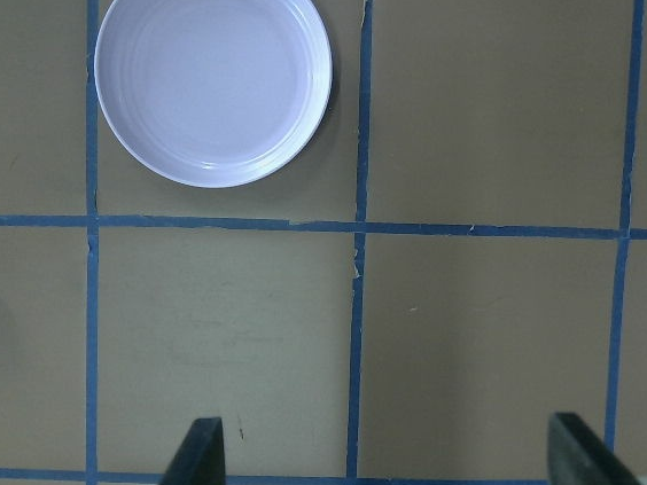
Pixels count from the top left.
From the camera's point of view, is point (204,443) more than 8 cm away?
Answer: Yes.
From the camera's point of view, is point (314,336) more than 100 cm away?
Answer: No.
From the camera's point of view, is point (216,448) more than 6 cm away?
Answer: Yes.
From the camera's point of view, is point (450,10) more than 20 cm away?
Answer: Yes.
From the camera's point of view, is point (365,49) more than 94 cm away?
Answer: No.
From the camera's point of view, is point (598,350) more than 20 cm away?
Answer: Yes.
